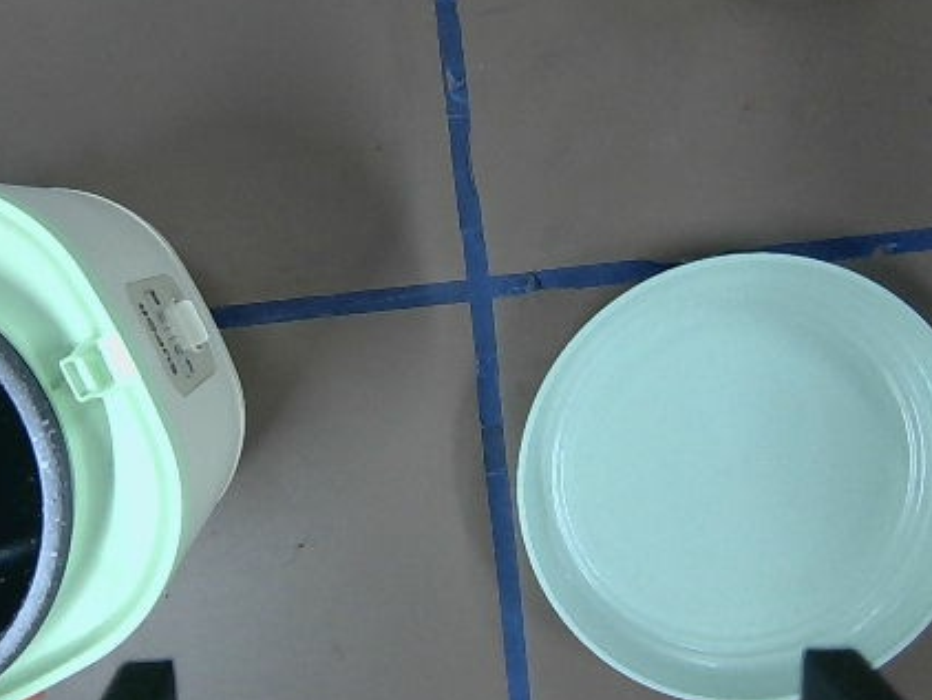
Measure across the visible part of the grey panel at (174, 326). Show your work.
True size ≈ 4.4 cm
Opposite edges: (150, 276), (203, 383)
Size in pixels = √((203 − 150)² + (383 − 276)²) = 119 px
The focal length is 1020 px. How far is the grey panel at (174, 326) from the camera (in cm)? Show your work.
Depth = focal length × true size ÷ size in pixels = 1020 × 4.4 ÷ 119 = 37.7 cm
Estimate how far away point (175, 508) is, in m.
0.310
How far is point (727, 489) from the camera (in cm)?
45.7
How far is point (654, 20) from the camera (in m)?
0.444
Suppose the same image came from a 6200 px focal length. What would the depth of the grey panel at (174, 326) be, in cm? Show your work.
Depth = focal length × true size ÷ size in pixels = 6200 × 4.4 ÷ 119 = 229.2 cm
